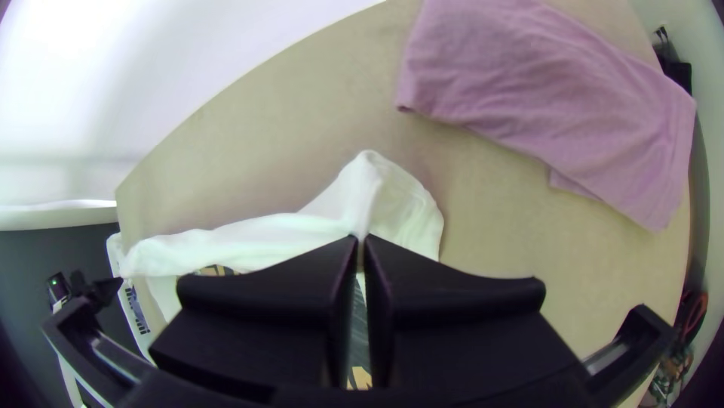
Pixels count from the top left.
Of the spot at x=245, y=332 and the spot at x=464, y=176, which is a longer way from the camera?
The spot at x=464, y=176
Of the spot at x=550, y=293 and the spot at x=311, y=34, which is a longer way from the camera?
The spot at x=311, y=34
Of the spot at x=251, y=79 and the spot at x=221, y=287, which is a longer way from the camera?
The spot at x=251, y=79
Is it more than 700 mm from the camera to the spot at x=197, y=128?
No
